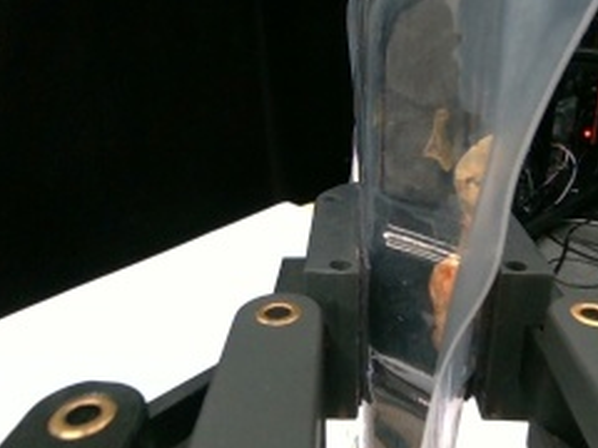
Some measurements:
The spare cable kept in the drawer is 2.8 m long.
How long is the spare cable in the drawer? 2.8 m
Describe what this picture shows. A black gripper with brass-coloured rings in its joints is in the foreground, with a clear plastic bag between its jaws. Some tan and orange-brown pieces can be seen through the plastic. Behind it are a white surface, a dark background and some cables on the right.
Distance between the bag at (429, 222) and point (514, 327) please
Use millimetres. 21
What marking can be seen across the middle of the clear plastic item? Short pale parallel lines
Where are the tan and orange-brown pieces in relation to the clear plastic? They appear to be inside the clear plastic bag.
